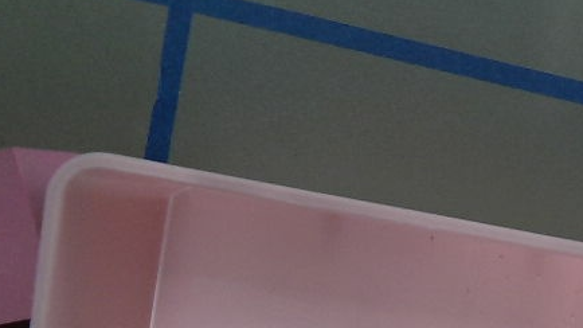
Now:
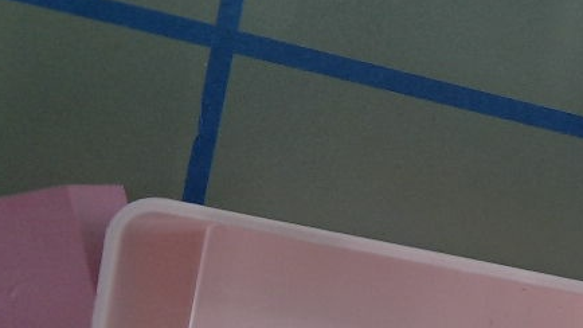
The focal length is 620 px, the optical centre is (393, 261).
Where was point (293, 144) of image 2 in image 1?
[258, 108]
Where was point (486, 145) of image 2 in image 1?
[460, 107]
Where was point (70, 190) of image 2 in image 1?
[17, 153]
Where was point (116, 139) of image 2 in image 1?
[71, 104]
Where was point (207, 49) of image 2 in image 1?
[165, 8]
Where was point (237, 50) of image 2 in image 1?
[196, 9]
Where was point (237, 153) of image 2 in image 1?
[199, 119]
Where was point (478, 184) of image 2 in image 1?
[453, 148]
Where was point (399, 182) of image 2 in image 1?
[370, 146]
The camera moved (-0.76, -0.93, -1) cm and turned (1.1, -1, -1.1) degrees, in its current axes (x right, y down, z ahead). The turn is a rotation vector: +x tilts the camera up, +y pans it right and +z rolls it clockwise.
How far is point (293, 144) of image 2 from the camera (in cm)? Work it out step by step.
Match in image 1: (258, 108)
Lens distortion: small
Without the rotation = (258, 108) rotated by (-1.1, 1, 1.1) degrees = (273, 119)
Disparity in y = 119 - 144 = -25 px
Pixels from centre = 119 - 261 = -142 px
Depth = (focal length · move down - pixels from centre · move ahead) / disparity = (620 · (-0.93) - (-142) · (-1)) / (-25) = (-576.6 - 142) / (-25) = -718.6 / (-25) = 28.7 cm
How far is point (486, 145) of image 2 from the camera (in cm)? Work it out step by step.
Match in image 1: (460, 107)
Lens distortion: small
Without the rotation = (460, 107) rotated by (-1.1, 1, 1.1) degrees = (473, 121)
Disparity in y = 121 - 145 = -24 px
Pixels from centre = 121 - 261 = -140 px
Depth = (focal length · move down - pixels from centre · move ahead) / disparity = (620 · (-0.93) - (-140) · (-1)) / (-24) = (-576.6 - 140) / (-24) = -716.6 / (-24) = 29.9 cm
